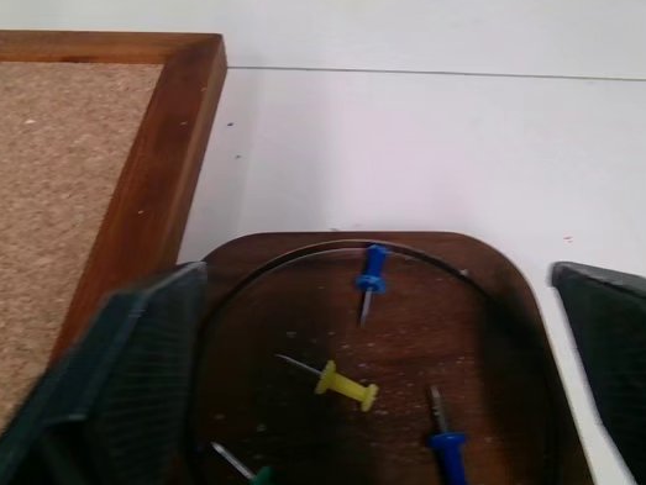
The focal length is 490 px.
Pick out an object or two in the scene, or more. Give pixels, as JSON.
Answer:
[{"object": "tray", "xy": [515, 325]}]

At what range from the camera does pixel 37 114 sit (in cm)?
18.2

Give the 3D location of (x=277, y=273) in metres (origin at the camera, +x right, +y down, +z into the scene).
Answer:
(-0.014, 0.009, 0.147)

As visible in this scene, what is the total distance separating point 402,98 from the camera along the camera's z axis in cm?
21.6

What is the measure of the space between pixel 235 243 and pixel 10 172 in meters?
0.086

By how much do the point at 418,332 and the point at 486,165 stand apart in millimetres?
86

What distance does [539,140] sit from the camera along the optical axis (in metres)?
0.204

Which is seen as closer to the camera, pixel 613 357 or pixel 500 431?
pixel 613 357

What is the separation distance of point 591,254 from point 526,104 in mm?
83

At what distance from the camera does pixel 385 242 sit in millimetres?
156

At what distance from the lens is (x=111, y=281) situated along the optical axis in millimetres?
134

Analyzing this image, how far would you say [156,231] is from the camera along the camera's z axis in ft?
0.485

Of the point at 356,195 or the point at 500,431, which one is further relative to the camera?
the point at 356,195

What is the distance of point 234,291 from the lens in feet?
0.460

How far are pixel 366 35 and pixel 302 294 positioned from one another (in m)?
0.156

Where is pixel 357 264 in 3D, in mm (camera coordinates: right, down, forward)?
(11, 7, 153)

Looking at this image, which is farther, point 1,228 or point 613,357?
point 1,228

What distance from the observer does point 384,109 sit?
21.1cm
